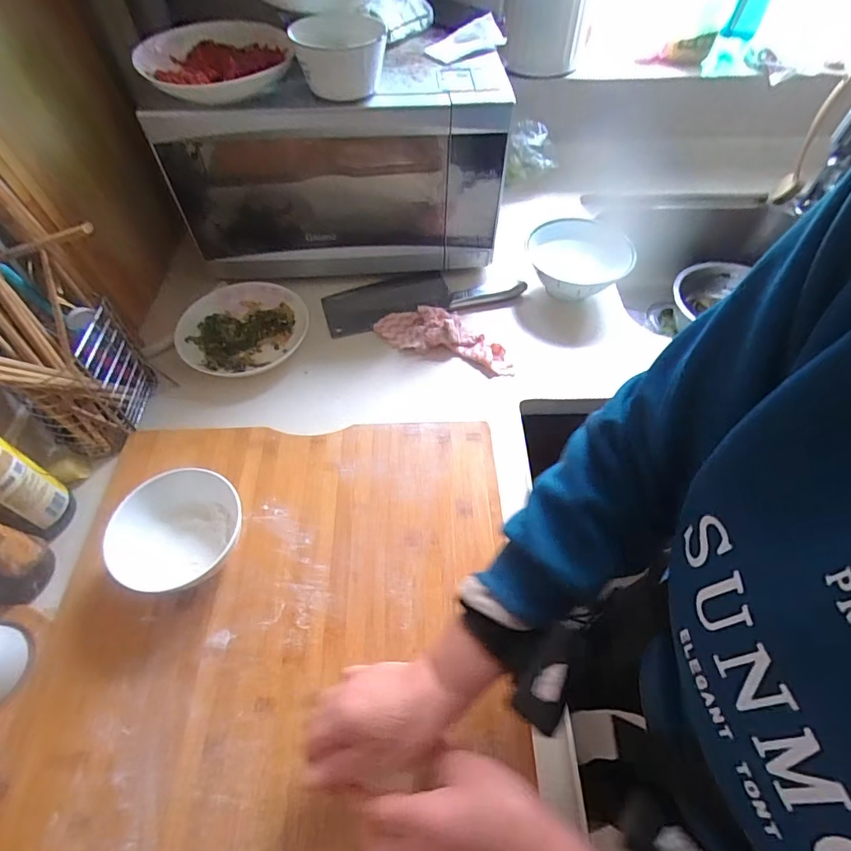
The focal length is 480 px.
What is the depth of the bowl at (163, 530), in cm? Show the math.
Edges: (104, 530), (241, 529)
Actual size ≈ 13.4 cm
Size in the image = sqrt((241 - 104)^2 + (530 - 529)^2) = 137 px
Depth = focal length * actual size / size in the image = 480 * 13.4 / 137 = 46.9 cm
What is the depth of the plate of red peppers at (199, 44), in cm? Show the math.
Edges: (133, 67), (294, 53)
Actual size ≈ 18.8 cm
Size in the image = sqrt((294 - 133)^2 + (67 - 53)^2) = 162 px
Depth = focal length * actual size / size in the image = 480 * 18.8 / 162 = 55.7 cm
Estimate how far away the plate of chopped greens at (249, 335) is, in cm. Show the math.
Edges: (174, 330), (307, 329)
Actual size ≈ 19.0 cm
Size in the image = sqrt((307 - 174)^2 + (330 - 329)^2) = 133 px
Depth = focal length * actual size / size in the image = 480 * 19.0 / 133 = 68.6 cm
